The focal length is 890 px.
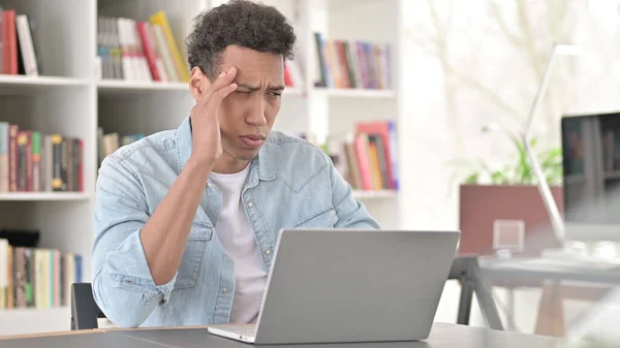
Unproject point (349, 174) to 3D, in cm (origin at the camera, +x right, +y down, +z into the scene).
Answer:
(17, 0, 376)

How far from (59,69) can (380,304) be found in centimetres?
248

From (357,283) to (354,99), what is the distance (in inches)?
113

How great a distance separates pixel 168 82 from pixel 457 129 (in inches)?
77.6

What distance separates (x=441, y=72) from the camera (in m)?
4.81

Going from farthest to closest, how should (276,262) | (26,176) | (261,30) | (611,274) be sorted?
1. (26,176)
2. (611,274)
3. (261,30)
4. (276,262)

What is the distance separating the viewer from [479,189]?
3.64m

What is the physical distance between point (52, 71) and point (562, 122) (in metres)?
1.93

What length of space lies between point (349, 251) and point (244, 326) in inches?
9.9

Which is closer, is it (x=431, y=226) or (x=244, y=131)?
(x=244, y=131)

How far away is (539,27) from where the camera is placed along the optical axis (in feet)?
15.7

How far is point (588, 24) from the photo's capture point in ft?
15.3

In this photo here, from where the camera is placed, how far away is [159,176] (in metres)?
1.64

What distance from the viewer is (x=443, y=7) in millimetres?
4887

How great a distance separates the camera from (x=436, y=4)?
16.0 ft

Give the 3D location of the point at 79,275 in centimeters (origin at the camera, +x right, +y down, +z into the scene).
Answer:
(-83, 36, 319)

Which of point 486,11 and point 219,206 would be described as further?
point 486,11

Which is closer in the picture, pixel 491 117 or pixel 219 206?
pixel 219 206

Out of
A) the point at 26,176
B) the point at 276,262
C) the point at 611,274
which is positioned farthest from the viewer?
the point at 26,176

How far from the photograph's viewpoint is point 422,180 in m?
4.22

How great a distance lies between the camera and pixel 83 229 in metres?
3.20

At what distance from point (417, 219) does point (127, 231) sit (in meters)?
2.93

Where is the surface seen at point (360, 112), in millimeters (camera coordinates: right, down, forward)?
(224, -277, 3955)
